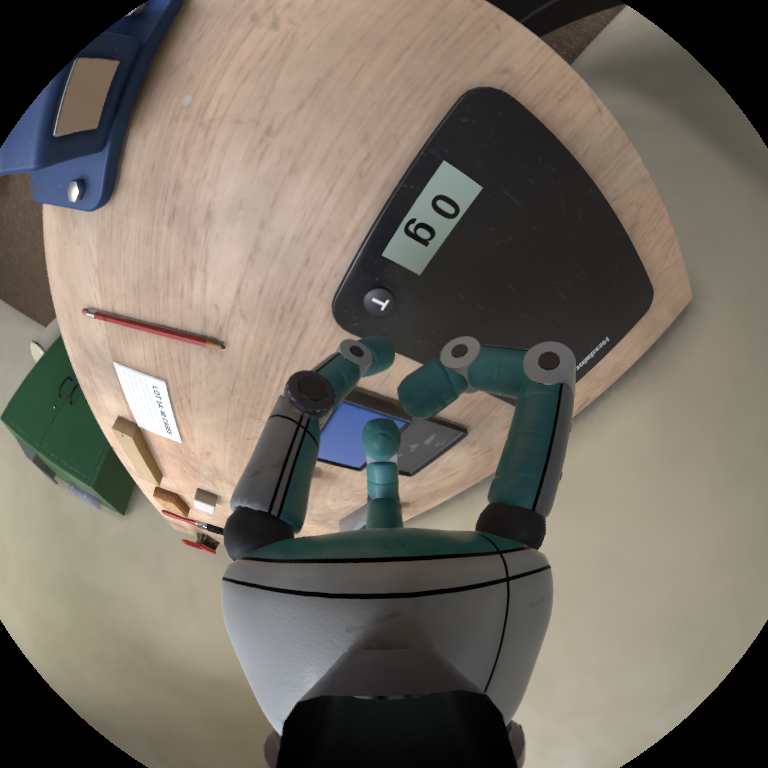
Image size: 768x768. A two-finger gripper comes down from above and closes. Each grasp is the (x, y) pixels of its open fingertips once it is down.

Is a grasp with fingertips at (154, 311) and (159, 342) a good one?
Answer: Yes

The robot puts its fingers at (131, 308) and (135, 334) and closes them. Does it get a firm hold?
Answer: Yes

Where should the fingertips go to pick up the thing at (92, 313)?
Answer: [[140, 310], [145, 336]]

